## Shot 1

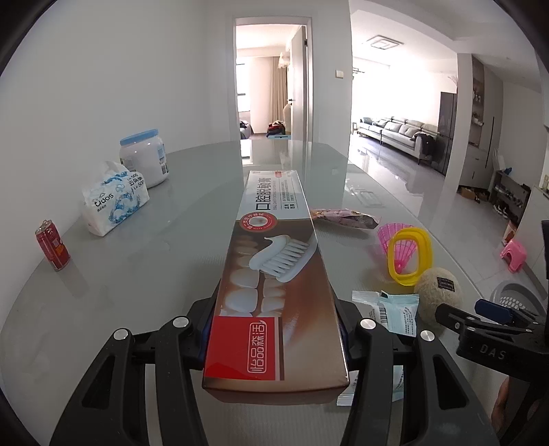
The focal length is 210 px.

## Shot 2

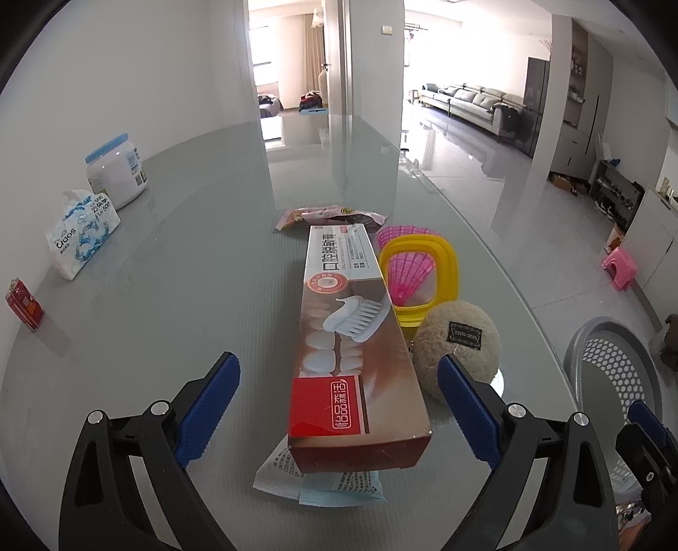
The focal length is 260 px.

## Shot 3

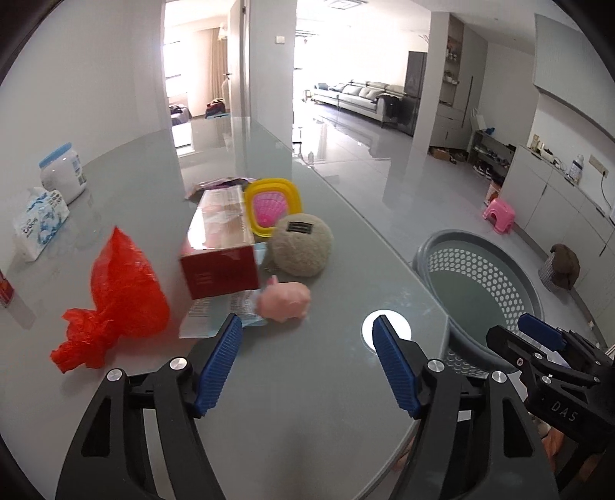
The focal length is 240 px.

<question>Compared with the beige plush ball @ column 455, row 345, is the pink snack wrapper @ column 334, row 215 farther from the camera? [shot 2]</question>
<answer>Yes.</answer>
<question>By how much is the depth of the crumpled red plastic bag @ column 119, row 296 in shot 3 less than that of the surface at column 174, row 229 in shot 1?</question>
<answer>19.8 centimeters.</answer>
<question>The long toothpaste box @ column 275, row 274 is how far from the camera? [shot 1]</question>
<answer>Around 10.1 centimeters.</answer>
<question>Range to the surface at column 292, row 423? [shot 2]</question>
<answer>Around 8.3 centimeters.</answer>
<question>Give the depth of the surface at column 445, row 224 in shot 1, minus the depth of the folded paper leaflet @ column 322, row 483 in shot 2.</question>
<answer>160.5 centimeters.</answer>
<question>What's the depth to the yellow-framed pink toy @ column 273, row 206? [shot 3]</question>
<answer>Around 30.0 centimeters.</answer>
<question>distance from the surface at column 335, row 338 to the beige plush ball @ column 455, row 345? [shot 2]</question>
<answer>Around 8.2 centimeters.</answer>
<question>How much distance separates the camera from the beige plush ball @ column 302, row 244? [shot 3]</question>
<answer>Around 22.8 centimeters.</answer>
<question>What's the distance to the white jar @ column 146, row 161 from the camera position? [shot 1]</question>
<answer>Around 47.3 centimeters.</answer>
